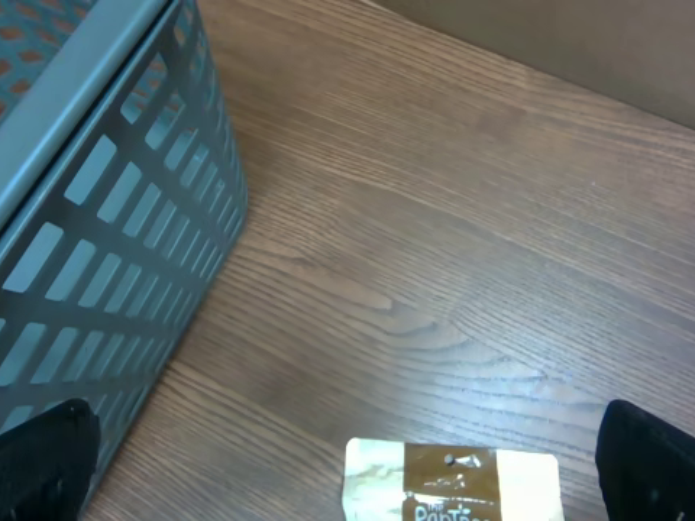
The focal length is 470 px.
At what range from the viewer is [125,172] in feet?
0.647

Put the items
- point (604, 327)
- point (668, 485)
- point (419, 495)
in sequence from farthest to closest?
point (604, 327)
point (419, 495)
point (668, 485)

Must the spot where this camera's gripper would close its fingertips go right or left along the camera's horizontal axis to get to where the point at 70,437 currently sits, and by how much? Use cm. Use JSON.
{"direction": "left", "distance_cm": 4.6}

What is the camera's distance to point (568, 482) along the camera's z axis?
349mm

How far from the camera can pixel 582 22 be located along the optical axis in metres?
0.383

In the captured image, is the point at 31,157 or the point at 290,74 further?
the point at 290,74

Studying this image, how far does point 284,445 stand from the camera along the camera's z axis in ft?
1.188

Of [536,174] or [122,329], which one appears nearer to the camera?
[122,329]

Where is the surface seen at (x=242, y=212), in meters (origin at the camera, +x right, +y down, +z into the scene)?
(-0.084, -0.039, 0.377)

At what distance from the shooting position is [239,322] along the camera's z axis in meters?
0.388

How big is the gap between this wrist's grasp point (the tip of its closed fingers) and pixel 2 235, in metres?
0.106

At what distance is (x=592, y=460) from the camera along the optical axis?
1.157ft

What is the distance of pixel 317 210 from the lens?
1.346 feet

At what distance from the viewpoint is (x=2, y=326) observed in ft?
0.521

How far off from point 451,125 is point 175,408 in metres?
0.338

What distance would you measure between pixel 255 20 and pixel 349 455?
41.1cm

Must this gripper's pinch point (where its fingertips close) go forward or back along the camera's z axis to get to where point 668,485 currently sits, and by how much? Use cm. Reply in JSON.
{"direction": "back", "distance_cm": 2.3}

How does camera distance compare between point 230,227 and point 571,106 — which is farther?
point 571,106

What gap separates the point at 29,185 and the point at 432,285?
310mm

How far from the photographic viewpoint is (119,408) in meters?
0.299

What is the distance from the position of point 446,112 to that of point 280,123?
0.153 metres

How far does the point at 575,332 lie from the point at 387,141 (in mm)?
226

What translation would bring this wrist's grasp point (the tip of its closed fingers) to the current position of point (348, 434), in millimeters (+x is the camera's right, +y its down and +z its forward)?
(2, 101, 267)

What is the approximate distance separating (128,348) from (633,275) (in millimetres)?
383

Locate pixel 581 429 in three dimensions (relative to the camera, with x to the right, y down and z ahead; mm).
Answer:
(179, 129, 358)

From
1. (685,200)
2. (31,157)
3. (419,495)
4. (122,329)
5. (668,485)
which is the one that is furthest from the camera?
(685,200)

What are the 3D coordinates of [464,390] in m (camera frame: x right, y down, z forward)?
(0.091, 0.101, 0.368)
